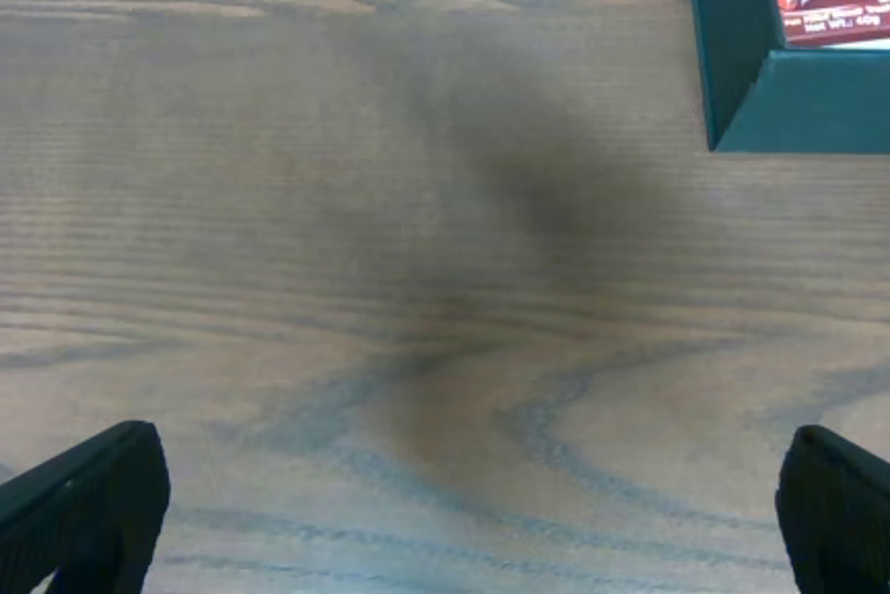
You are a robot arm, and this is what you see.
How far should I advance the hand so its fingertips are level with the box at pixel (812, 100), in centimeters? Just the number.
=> 19.8
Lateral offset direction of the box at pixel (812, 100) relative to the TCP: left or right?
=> right
